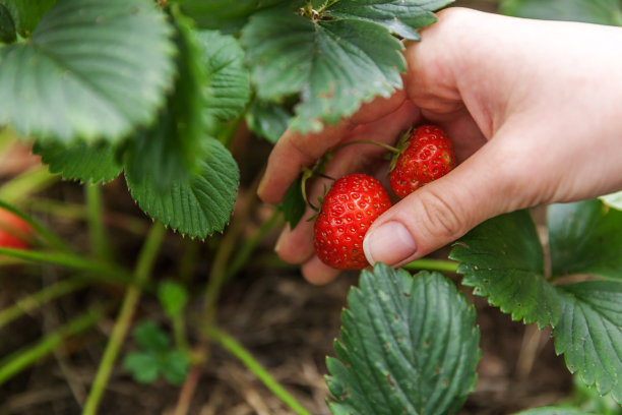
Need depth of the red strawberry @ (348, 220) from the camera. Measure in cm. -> 27.1 cm
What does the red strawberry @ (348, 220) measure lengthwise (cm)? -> 3.3 cm
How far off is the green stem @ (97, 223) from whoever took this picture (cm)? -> 36.8 cm
